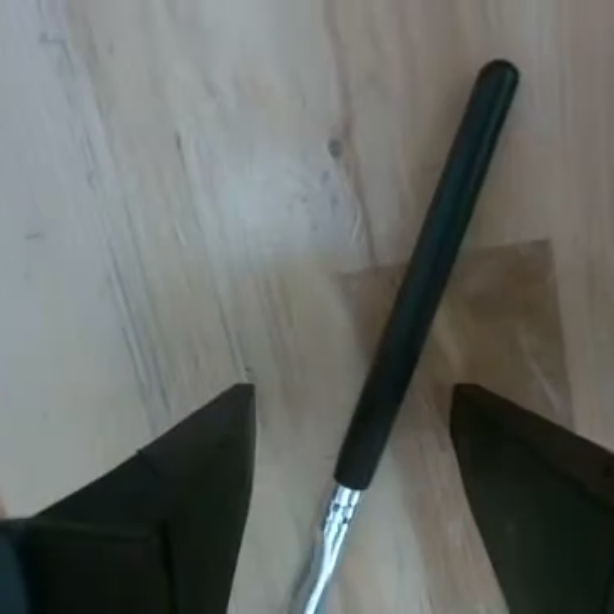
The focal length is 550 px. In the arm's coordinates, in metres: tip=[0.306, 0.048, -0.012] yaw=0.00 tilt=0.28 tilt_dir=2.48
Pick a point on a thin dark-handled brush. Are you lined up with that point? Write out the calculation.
Thin dark-handled brush: pixel (422, 280)
Where the gripper would land: (365, 408)
Offset right in the picture ≈ 0.010 m
Offset up in the picture ≈ 0.027 m
Picture right, in the arm's axes = (cos(yaw), sin(yaw)) = (cos(0.00), sin(0.00)) = (1.000, 0.000)
Picture up, in the arm's axes = (-sin(yaw), cos(yaw)) = (0.000, 1.000)
Move = offset right · picture right + offset up · picture up = 0.010 · (1.000, 0.000) + 0.027 · (0.000, 1.000) = (0.010, 0.027) m
Target = tip + move = (0.306, 0.048) + (0.010, 0.027) = (0.316, 0.075) m
Length of the move = √(0.010² + 0.027²) = 0.029 m
Lined up (within 0.02 m)? 0.029 ≥ 0.02, so no
